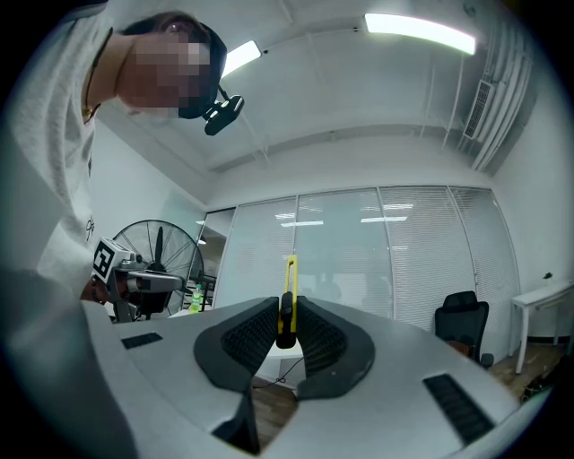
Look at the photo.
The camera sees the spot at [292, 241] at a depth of 163.7 cm.
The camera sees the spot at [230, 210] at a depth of 235.4 cm.
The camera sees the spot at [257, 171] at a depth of 245.7 cm.
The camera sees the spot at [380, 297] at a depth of 107.5 cm.
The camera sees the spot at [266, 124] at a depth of 191.1 cm.
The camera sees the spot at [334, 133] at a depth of 196.5 cm.
